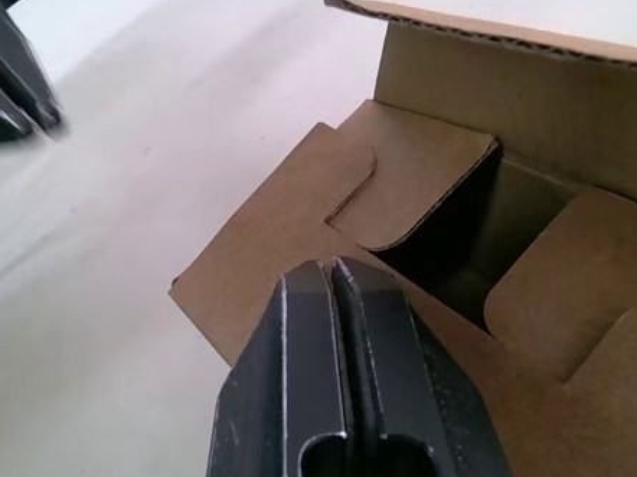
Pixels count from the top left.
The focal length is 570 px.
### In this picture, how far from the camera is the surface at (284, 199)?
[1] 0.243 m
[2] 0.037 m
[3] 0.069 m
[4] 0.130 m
[4] 0.130 m

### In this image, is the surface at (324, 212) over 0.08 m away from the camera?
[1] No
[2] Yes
[2] Yes

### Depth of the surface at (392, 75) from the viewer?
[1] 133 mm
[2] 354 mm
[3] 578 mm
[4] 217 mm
[1] 133 mm

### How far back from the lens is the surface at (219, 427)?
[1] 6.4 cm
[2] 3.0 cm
[1] 6.4 cm

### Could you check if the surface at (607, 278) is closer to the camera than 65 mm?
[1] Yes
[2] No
[2] No

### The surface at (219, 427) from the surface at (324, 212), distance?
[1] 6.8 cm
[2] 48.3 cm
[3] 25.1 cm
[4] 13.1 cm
[1] 6.8 cm

